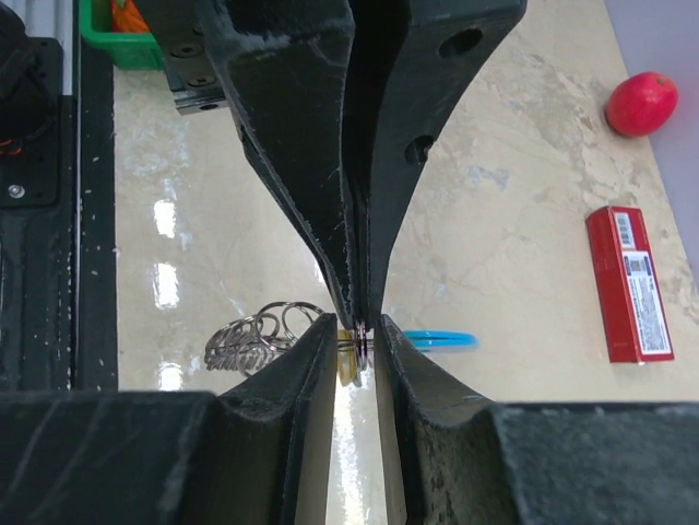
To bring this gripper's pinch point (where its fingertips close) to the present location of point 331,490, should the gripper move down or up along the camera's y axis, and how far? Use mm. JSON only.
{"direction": "down", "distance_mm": 202}

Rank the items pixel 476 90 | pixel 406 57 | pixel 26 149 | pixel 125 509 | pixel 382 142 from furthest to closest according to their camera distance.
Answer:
pixel 476 90
pixel 26 149
pixel 382 142
pixel 406 57
pixel 125 509

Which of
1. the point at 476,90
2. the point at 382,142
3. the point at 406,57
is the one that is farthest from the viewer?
the point at 476,90

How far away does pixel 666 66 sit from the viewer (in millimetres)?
575

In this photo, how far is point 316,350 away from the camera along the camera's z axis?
0.347 feet

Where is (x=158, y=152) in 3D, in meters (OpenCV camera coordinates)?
(-0.222, -0.130, 0.476)

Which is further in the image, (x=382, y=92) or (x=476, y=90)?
(x=476, y=90)

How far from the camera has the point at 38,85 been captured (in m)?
0.435

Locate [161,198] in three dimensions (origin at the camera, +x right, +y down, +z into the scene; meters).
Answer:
(-0.214, -0.077, 0.464)

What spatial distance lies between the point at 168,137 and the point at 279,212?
0.498 ft

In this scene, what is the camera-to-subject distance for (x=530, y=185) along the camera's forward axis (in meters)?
0.553

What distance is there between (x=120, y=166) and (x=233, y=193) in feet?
0.404

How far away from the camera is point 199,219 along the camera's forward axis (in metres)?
0.466

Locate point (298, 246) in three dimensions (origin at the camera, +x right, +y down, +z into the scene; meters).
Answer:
(-0.066, -0.025, 0.479)

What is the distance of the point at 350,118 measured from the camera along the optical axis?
98 mm

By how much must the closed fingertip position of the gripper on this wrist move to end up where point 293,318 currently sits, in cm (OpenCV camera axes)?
(-6.8, 3.5, 30.9)

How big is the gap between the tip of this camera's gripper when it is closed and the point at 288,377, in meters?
0.062

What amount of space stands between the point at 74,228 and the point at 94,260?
0.042 metres

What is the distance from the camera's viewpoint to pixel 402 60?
7.5cm

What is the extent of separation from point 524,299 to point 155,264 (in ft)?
1.371

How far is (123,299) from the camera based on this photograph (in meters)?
0.434

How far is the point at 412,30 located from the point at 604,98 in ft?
2.216

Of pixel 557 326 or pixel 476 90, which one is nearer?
pixel 557 326

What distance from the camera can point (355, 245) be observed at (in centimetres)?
12.7

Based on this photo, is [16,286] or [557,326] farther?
[557,326]

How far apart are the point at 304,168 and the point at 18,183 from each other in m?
0.482

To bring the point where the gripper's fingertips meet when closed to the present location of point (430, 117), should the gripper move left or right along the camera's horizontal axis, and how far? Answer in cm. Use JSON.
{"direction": "right", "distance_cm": 1.8}
